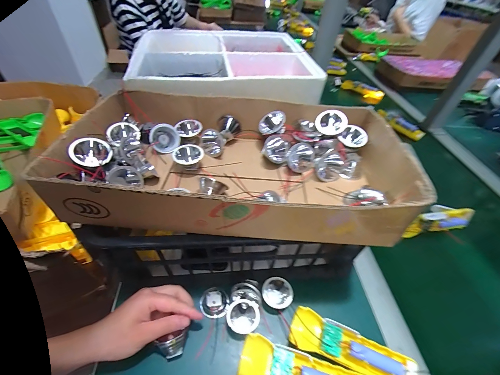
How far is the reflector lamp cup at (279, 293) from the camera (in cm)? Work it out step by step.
Endpoints: (277, 276), (278, 310)
Real size ≈ 5.1 cm
Size in pixels = √((278 − 277)² + (310 − 276)²) = 34 px
Focal length ≈ 230 px
Distance = focal length × real size / size in pixels = 230 × 5.1 / 34 = 34.5 cm
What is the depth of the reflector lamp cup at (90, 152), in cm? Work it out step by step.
Endpoints: (67, 151), (113, 151)
Real size ≈ 6.0 cm
Size in pixels = 113 − 67 = 46 px
Distance = focal length × real size / size in pixels = 230 × 6.0 / 46 = 30.0 cm
